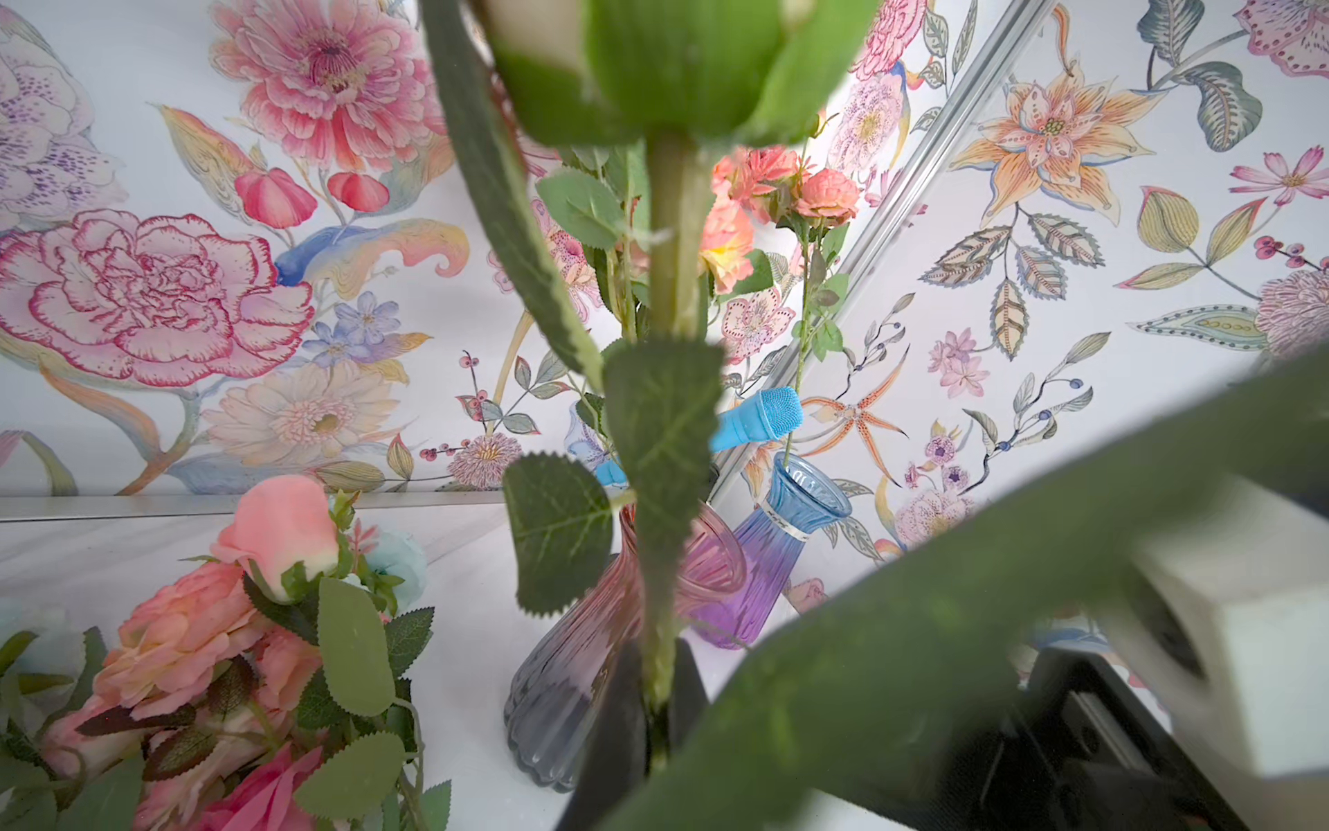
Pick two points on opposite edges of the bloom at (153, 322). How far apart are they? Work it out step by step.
True size ≈ 12.2 cm
Opposite edges: (150, 385), (160, 216)
Apparent size = √((160 - 150)² + (385 - 216)²) = 169 px
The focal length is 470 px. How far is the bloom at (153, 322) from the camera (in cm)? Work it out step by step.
Depth = focal length × true size / apparent size = 470 × 12.2 / 169 = 33.9 cm
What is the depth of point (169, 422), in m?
0.369
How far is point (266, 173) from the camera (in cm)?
32.1
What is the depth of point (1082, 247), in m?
0.594
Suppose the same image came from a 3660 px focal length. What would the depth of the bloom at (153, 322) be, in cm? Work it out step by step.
Depth = focal length × true size / apparent size = 3660 × 12.2 / 169 = 264.2 cm
